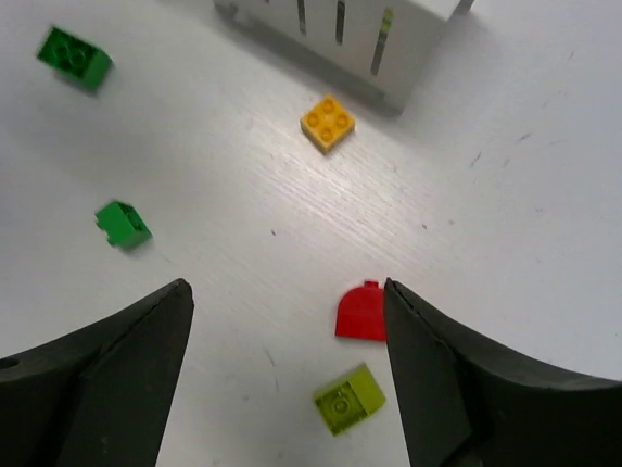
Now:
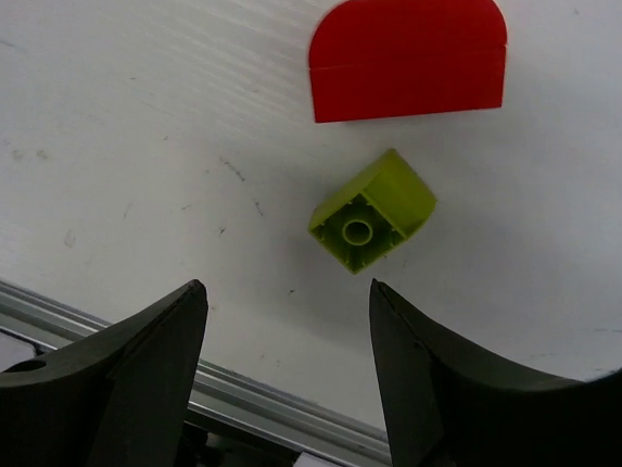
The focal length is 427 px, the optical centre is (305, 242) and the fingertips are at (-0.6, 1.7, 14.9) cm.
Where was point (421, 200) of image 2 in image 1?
[378, 395]
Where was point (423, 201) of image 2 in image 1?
[379, 396]
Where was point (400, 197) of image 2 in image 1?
[368, 389]
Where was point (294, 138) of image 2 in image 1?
[312, 348]
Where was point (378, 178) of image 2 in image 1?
[357, 376]
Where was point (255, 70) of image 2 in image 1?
[302, 307]
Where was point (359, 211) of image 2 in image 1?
[344, 394]
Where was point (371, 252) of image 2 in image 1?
[347, 422]
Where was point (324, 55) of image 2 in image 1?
[345, 307]
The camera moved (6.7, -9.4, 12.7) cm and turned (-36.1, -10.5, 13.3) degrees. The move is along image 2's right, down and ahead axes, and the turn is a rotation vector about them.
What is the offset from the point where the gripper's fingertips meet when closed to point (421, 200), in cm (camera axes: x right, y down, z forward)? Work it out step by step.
Match in image 1: (378, 395)
Lens distortion: small
Corrected for the turn = (378, 395) rotated by (36.1, 10.5, -13.3) degrees = (466, 86)
Parallax in y = 86 - 200 = -114 px
Pixels from centre = 86 - 242 = -156 px
Depth = (focal length * move down - pixels from centre * move ahead) / parallax = (427 * (-9.4) - (-156) * 12.7) / (-114) = (-4013.8 - (-1981.2)) / (-114) = -2032.6 / (-114) = 17.8 cm
Right of the camera = (x - centre x) * depth / focal length = (421 - 305) * 17.8 / 427 = 4.8 cm
Down from the camera = (y - centre y) * depth / focal length = (200 - 242) * 17.8 / 427 = -1.8 cm
Offset = (right, down, depth) - fingertips = (4.8, -1.8, 17.8) - (-0.6, 1.7, 14.9) = (5.4, -3.5, 2.9) cm
Is that point where the fingertips would close? no
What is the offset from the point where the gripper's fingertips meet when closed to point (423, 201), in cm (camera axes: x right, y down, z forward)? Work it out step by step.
Match in image 1: (379, 396)
Lens distortion: small
Corrected for the turn = (379, 396) rotated by (36.1, 10.5, -13.3) degrees = (467, 87)
Parallax in y = 87 - 201 = -114 px
Pixels from centre = 87 - 242 = -155 px
Depth = (focal length * move down - pixels from centre * move ahead) / parallax = (427 * (-9.4) - (-155) * 12.7) / (-114) = (-4013.8 - (-1968.5)) / (-114) = -2045.3 / (-114) = 17.9 cm
Right of the camera = (x - centre x) * depth / focal length = (423 - 305) * 17.9 / 427 = 4.9 cm
Down from the camera = (y - centre y) * depth / focal length = (201 - 242) * 17.9 / 427 = -1.7 cm
Offset = (right, down, depth) - fingertips = (4.9, -1.7, 17.9) - (-0.6, 1.7, 14.9) = (5.5, -3.4, 3.0) cm
Is that point where the fingertips would close? no
